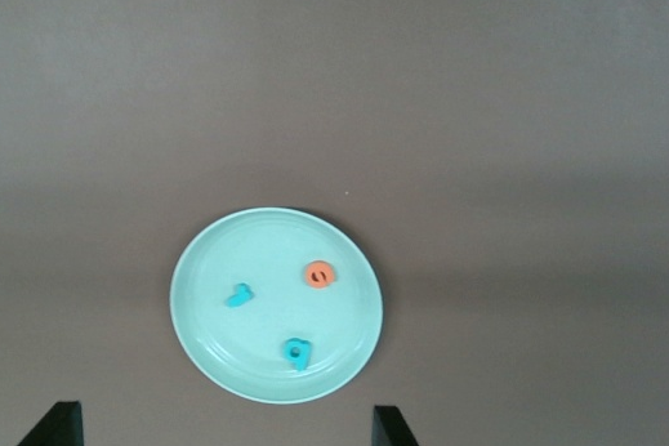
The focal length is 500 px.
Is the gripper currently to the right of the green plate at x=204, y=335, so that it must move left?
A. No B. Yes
B

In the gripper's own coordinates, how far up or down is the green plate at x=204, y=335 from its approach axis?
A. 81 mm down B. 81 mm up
A

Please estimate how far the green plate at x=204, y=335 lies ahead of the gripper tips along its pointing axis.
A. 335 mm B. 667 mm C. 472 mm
A

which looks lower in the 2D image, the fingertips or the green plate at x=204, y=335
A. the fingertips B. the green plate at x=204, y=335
A

